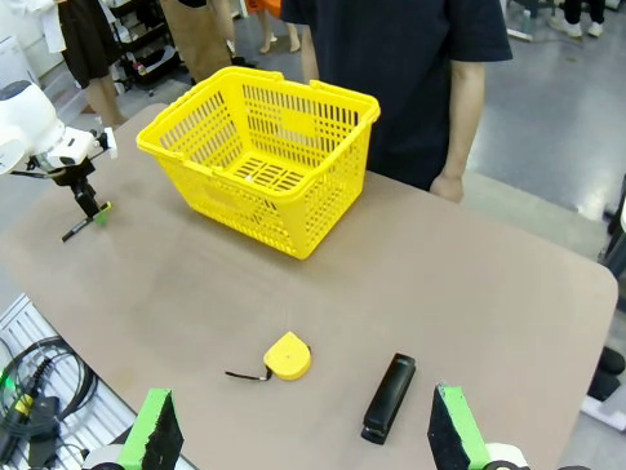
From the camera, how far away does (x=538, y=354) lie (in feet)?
1.97

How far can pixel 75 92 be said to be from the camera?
3.13 metres

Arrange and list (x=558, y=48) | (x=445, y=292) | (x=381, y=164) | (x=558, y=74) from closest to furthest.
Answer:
(x=445, y=292)
(x=381, y=164)
(x=558, y=74)
(x=558, y=48)

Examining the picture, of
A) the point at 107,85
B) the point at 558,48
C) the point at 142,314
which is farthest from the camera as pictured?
the point at 558,48

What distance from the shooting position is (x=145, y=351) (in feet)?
2.28

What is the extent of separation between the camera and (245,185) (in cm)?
63.4

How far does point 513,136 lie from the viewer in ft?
7.64

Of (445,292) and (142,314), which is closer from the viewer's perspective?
(445,292)

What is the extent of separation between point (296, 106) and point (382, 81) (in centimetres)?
18.6

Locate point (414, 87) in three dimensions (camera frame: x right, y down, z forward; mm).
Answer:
(199, -288, 866)

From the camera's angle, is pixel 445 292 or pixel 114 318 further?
pixel 114 318

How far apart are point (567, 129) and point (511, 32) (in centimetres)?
117.1

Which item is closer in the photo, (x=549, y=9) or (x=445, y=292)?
(x=445, y=292)

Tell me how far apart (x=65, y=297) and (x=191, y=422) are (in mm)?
382

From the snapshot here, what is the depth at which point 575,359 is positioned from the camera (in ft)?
1.92

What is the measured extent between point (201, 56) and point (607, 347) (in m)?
2.21

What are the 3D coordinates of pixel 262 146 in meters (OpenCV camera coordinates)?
(-0.102, -0.182, 0.944)

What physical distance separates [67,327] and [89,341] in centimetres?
6.6

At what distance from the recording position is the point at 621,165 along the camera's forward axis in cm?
209.5

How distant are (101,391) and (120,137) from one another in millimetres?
646

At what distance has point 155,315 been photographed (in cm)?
74.1

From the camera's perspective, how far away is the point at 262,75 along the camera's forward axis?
2.724ft

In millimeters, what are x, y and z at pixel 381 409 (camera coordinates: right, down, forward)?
(85, 215, 546)
